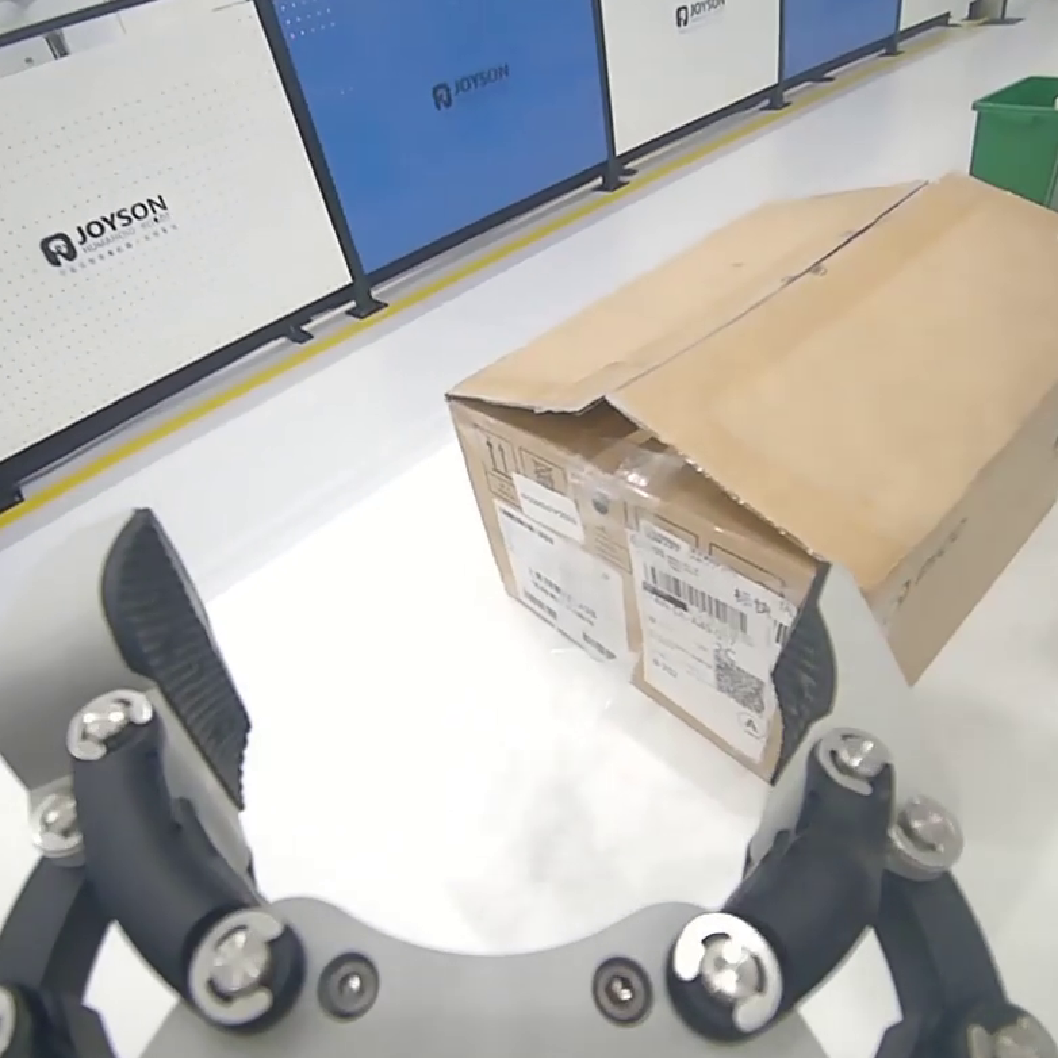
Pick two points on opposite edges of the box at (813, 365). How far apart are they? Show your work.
Real span ≈ 34.7 cm
Endpoints: (594, 656), (956, 176)
Span in pixels = √((956 - 594)² + (656 - 176)²) = 601 px
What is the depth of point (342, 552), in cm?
53.5
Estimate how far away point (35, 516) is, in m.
2.011
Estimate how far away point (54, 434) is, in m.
2.158
